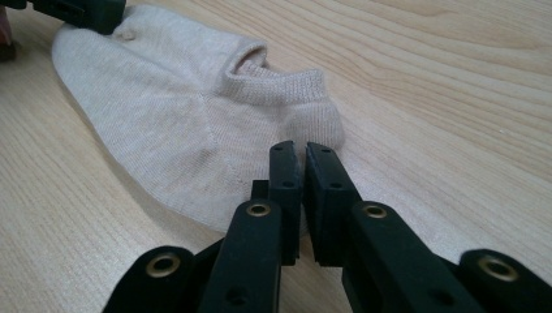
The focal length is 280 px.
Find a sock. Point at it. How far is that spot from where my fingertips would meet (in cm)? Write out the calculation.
Where the fingertips would meet: at (297, 172), depth ~ 11.2 cm
Sock: at (189, 106), depth ~ 12.3 cm
Forward = object depth - fingertip depth = 12.3 - 11.2 = 1.1 cm
Right of the fingertips ~ -4.6 cm
Down from the fingertips ~ -2.8 cm
Total distance = sqrt(forward**2 + right**2 + down**2) = sqrt(1.1**2 + (-4.6)**2 + (-2.8)**2) = 5.5 cm
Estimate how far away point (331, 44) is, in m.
0.16
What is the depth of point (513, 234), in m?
0.10
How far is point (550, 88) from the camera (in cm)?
13.2
